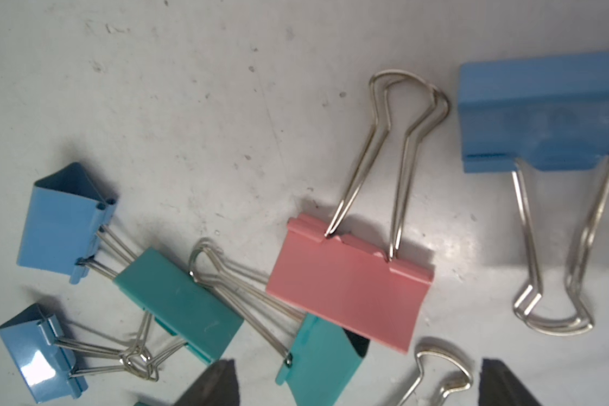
Operator: Holding the camera still, in which sideways direction must the blue clip seen at column 69, row 209 be moved to be centred in the image?
Robot: right
Operator: vertically in the picture, does the blue clip seen at column 69, row 209 go down or up to reach the pink binder clip seen at column 347, row 281?
Robot: down
Operator: Horizontal direction for moving the pink binder clip seen at column 347, row 281 to the blue clip seen at column 69, row 209? (left/right)
Robot: left
